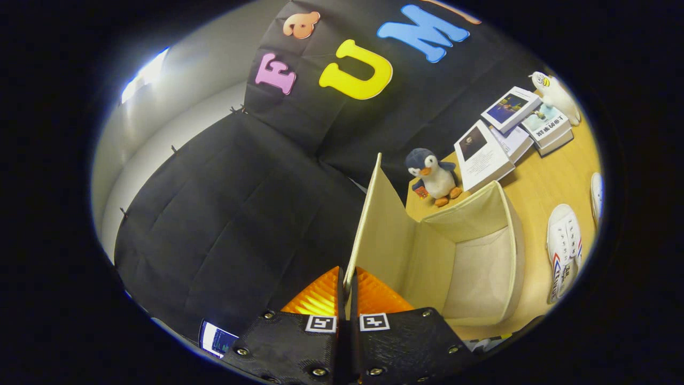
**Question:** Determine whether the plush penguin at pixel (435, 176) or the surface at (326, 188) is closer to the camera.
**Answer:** the plush penguin at pixel (435, 176)

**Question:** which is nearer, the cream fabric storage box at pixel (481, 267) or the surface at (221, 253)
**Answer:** the cream fabric storage box at pixel (481, 267)

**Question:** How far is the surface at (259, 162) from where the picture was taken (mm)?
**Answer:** 905 mm

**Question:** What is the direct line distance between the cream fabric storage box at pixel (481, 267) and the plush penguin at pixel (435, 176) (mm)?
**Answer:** 356 mm

